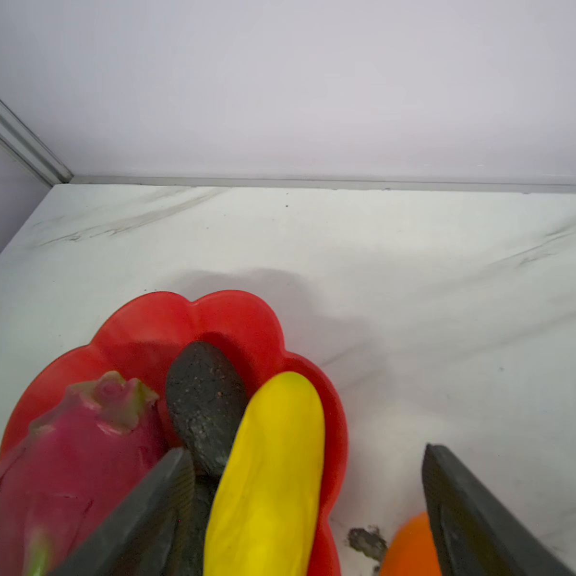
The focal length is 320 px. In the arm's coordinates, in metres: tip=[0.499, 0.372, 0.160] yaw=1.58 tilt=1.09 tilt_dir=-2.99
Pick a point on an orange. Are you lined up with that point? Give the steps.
Orange: at (406, 557)
Spot straight below the gripper: (345, 486)
Offset right in the image ≈ 0.026 m
Offset up in the image ≈ -0.025 m
Image right, in the arm's axes = (cos(yaw), sin(yaw)) = (cos(1.58), sin(1.58)) = (-0.009, 1.000)
Image up, in the arm's axes = (-sin(yaw), cos(yaw)) = (-1.000, -0.009)
Move = offset right × image right + offset up × image up = 0.026 × (-0.009, 1.000) + (-0.025) × (-1.000, -0.009) = (0.025, 0.026) m
Goal = tip + move = (0.499, 0.372) + (0.025, 0.026) = (0.524, 0.398) m
Distance to move = √(0.025² + 0.026²) = 0.036 m
Lined up (within 0.02 m)? 0.036 ≥ 0.02, so no
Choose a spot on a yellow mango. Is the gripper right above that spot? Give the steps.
Yellow mango: at (266, 502)
Spot straight below the gripper: (345, 486)
Offset right in the image ≈ -0.033 m
Offset up in the image ≈ -0.007 m
Image right, in the arm's axes = (cos(yaw), sin(yaw)) = (cos(1.58), sin(1.58)) = (-0.009, 1.000)
Image up, in the arm's axes = (-sin(yaw), cos(yaw)) = (-1.000, -0.009)
Move = offset right × image right + offset up × image up = -0.033 × (-0.009, 1.000) + (-0.007) × (-1.000, -0.009) = (0.007, -0.033) m
Goal = tip + move = (0.499, 0.372) + (0.007, -0.033) = (0.506, 0.339) m
Distance to move = √(0.007² + (-0.033)²) = 0.034 m
Lined up (within 0.02 m)? 0.034 ≥ 0.02, so no
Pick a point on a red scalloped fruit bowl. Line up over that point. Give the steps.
Red scalloped fruit bowl: at (141, 339)
Spot straight below the gripper: (345, 486)
Offset right in the image ≈ -0.161 m
Offset up in the image ≈ 0.101 m
Image right, in the arm's axes = (cos(yaw), sin(yaw)) = (cos(1.58), sin(1.58)) = (-0.009, 1.000)
Image up, in the arm's axes = (-sin(yaw), cos(yaw)) = (-1.000, -0.009)
Move = offset right × image right + offset up × image up = -0.161 × (-0.009, 1.000) + 0.101 × (-1.000, -0.009) = (-0.100, -0.162) m
Goal = tip + move = (0.499, 0.372) + (-0.100, -0.162) = (0.399, 0.210) m
Distance to move = √((-0.100)² + (-0.162)²) = 0.190 m
Lined up before moving (within 0.02 m)? 0.190 ≥ 0.02, so no
